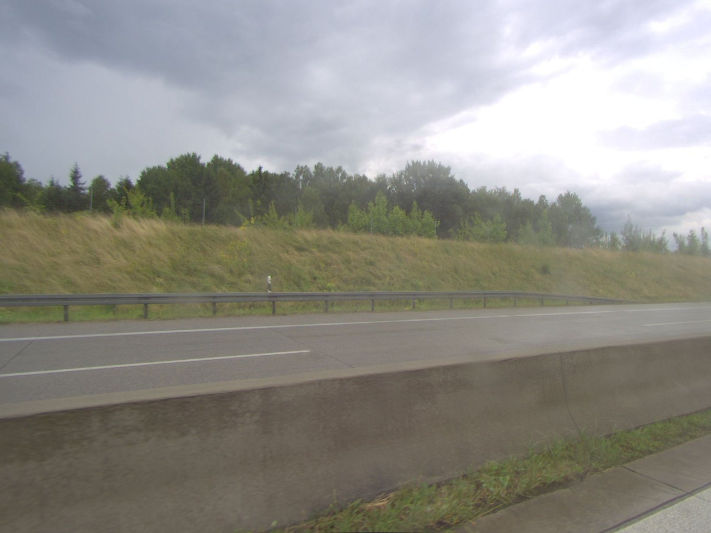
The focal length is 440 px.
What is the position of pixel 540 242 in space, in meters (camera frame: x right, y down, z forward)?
(15.06, -1.88, 34.86)

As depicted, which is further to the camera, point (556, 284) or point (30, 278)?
point (556, 284)

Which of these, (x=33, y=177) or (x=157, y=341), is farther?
(x=33, y=177)

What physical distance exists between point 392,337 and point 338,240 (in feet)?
51.2

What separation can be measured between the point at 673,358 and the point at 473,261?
76.6 feet

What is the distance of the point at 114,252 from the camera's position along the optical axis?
739 inches

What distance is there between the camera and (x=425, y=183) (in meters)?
69.1

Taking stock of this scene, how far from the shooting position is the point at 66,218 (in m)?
19.9

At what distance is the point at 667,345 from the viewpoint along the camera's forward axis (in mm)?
4685

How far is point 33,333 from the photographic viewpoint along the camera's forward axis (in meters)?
9.88

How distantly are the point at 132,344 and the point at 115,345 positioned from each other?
14.5 inches

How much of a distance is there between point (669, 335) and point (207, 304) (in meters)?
15.9

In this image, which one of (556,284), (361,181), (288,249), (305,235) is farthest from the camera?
(361,181)

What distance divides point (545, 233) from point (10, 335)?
3760 centimetres

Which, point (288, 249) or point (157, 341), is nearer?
point (157, 341)

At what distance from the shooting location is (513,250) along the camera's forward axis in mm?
31849

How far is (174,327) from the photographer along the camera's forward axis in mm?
11064

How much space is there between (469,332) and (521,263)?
20.5m

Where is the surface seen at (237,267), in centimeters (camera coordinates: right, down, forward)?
(-536, 6, 2035)

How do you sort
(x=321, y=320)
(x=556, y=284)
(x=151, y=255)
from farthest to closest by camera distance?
(x=556, y=284), (x=151, y=255), (x=321, y=320)

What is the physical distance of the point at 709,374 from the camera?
5.07 meters

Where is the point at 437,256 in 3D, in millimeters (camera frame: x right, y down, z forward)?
(5085, -574, 26801)

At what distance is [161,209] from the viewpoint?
966 inches
